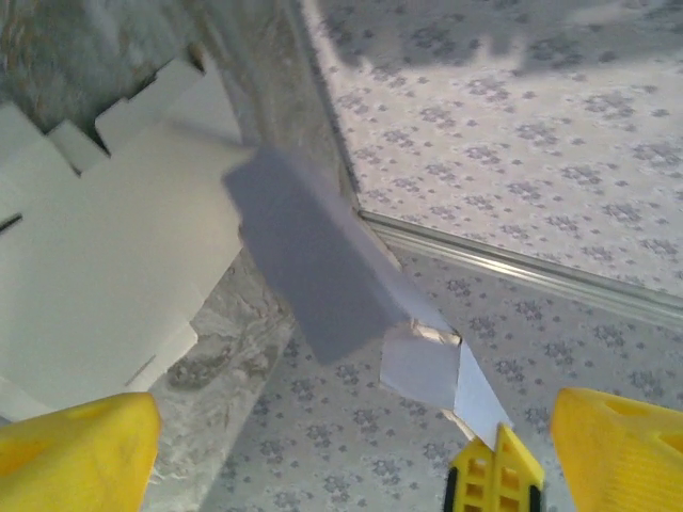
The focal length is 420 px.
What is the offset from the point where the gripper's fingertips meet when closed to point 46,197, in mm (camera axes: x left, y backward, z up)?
(222, -211, 78)

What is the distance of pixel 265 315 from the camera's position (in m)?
0.633

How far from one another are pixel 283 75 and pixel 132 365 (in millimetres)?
370

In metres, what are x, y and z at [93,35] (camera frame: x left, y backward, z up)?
(0.187, -0.305, 0.163)

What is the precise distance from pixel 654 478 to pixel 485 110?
1.729 feet

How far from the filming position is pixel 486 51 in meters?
0.455

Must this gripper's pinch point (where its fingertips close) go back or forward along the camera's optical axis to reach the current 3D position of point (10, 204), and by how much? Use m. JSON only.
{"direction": "forward", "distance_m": 0.193}

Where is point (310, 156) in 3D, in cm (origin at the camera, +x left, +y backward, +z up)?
(5.4, -61.6, 14.8)

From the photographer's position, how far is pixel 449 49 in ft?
1.553

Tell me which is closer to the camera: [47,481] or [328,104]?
[47,481]

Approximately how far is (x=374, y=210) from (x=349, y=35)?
404mm

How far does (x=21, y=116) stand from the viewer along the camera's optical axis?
27.8 centimetres

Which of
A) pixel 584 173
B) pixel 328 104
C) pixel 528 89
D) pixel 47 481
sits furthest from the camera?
pixel 328 104

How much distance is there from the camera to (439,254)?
0.836 meters

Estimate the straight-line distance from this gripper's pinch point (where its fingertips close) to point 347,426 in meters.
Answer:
0.676

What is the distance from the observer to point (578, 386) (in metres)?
0.671

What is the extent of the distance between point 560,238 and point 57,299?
2.235ft

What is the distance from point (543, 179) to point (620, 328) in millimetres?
316

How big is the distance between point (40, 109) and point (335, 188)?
1.543ft

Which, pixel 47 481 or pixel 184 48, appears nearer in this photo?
pixel 47 481

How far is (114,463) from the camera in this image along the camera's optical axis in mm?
78

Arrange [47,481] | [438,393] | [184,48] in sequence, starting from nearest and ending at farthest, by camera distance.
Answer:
[47,481] → [438,393] → [184,48]

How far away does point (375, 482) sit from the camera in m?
0.667

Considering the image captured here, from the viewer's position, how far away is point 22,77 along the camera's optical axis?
0.275 metres

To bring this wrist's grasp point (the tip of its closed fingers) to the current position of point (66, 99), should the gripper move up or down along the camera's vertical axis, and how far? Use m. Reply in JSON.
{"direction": "up", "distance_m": 0.150}

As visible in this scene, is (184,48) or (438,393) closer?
(438,393)

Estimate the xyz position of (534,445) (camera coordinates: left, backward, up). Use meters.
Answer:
(-0.291, -0.644, -0.293)
